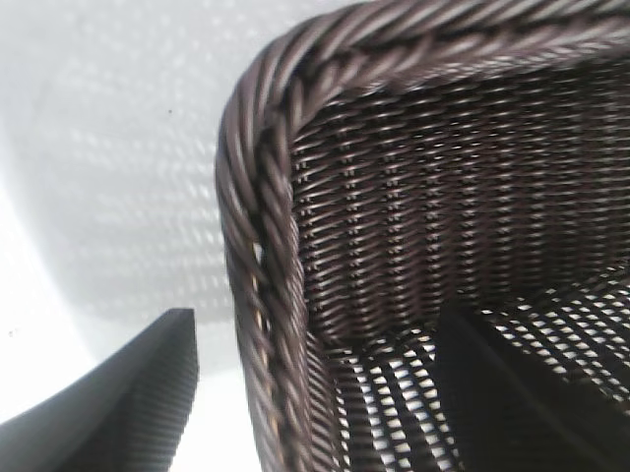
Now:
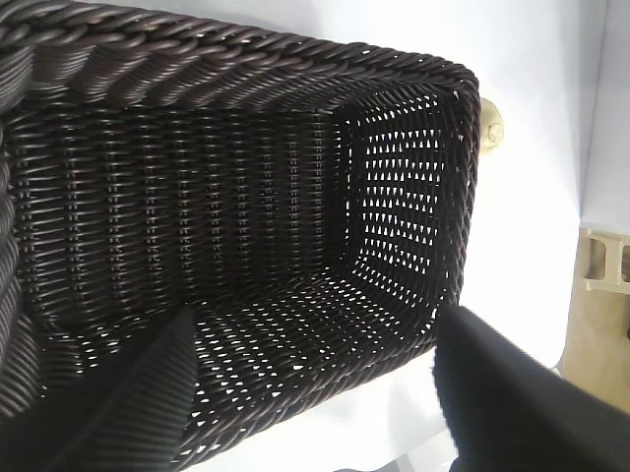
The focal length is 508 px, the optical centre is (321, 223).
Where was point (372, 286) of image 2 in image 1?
out of view
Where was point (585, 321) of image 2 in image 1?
out of view
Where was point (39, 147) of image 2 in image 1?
[318, 158]
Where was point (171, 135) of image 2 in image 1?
[457, 120]
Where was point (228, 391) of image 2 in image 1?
hidden
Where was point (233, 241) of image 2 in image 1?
[524, 240]
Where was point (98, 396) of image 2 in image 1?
on the gripper
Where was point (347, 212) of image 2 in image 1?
out of view
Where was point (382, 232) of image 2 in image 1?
out of view
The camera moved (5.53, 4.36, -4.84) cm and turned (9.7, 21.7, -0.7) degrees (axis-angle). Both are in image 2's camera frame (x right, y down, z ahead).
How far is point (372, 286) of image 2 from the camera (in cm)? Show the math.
Match in image 1: out of view, so can't triangulate
Depth ≈ 35.4 cm
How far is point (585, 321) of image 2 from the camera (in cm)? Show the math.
Match in image 1: out of view, so can't triangulate
Depth ≈ 263.1 cm
